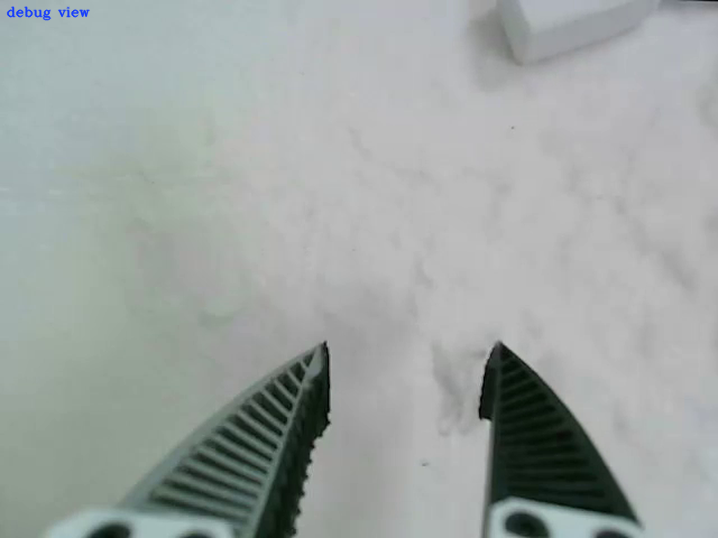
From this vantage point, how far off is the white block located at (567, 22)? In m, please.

0.165

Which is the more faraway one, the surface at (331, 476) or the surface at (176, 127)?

surface at (176, 127)

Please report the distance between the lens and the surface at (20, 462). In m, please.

0.192

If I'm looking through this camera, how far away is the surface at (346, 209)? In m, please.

0.188

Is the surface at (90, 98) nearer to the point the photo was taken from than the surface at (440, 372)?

no

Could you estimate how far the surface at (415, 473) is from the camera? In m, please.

0.166

